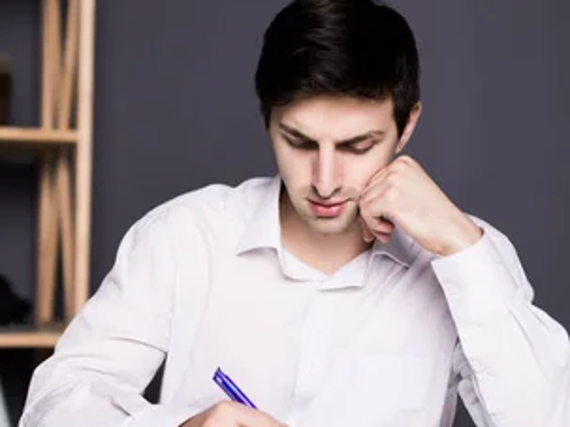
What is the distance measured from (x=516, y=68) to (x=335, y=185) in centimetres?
153

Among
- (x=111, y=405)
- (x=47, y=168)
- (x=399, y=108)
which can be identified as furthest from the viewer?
(x=47, y=168)

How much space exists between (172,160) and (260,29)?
404 millimetres

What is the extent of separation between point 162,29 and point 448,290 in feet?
5.18

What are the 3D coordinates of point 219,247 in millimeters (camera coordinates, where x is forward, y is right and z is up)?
(2029, -110, -56)

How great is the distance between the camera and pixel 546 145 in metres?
3.23

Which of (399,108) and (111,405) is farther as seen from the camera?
(399,108)

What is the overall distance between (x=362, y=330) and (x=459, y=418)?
1.27 m

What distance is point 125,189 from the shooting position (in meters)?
3.03

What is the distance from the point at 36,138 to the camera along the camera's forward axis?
2559 millimetres

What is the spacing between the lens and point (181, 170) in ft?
10.0

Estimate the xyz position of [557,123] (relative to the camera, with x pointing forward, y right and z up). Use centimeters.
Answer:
(323, 71, 24)

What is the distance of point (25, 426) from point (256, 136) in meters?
1.51

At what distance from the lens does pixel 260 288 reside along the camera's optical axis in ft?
6.59

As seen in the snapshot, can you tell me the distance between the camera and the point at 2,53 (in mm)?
2968

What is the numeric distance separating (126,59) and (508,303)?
1627mm

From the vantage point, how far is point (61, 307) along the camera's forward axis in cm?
303

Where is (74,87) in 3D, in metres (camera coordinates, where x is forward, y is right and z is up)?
(2.80, -0.49, 0.29)

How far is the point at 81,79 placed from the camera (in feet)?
8.48

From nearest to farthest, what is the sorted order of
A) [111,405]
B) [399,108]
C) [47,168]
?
[111,405]
[399,108]
[47,168]

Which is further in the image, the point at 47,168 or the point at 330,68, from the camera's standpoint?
the point at 47,168

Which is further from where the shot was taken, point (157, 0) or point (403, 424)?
point (157, 0)

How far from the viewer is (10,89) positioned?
2726 mm
